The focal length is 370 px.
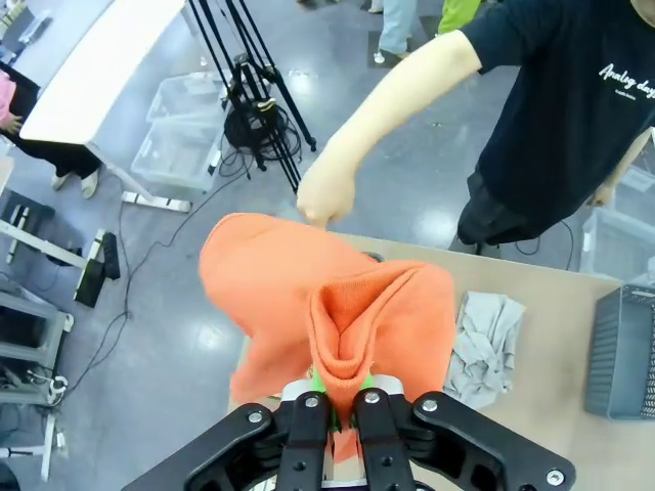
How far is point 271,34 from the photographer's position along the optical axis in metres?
2.378

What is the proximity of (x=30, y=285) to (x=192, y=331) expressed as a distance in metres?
1.432

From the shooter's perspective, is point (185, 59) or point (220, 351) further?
point (185, 59)

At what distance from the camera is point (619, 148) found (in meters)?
0.581

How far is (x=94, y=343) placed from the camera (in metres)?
1.803

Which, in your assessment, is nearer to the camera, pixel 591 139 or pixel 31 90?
pixel 591 139

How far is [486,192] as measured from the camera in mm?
993

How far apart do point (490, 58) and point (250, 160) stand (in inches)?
66.16

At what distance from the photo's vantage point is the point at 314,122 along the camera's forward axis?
2.047m

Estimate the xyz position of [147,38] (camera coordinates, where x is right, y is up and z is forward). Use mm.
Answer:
(-758, 884, 1275)

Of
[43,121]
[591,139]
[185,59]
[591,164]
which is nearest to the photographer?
[591,139]

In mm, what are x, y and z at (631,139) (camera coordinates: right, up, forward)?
(628, 219, 551)

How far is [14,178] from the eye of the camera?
2.383m

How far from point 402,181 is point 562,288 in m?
1.189

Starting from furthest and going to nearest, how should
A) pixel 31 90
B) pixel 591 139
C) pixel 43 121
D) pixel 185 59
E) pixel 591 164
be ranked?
pixel 185 59 → pixel 31 90 → pixel 43 121 → pixel 591 164 → pixel 591 139

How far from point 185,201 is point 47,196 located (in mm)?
1328

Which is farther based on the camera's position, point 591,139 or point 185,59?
point 185,59

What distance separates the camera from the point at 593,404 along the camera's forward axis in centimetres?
61.4

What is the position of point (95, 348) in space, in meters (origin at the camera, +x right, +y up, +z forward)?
(-1.326, -0.588, 1.792)

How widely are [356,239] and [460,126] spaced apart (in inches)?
55.40

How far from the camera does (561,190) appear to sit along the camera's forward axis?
0.771 meters

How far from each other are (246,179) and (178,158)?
493 mm

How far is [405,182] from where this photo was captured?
6.053 feet
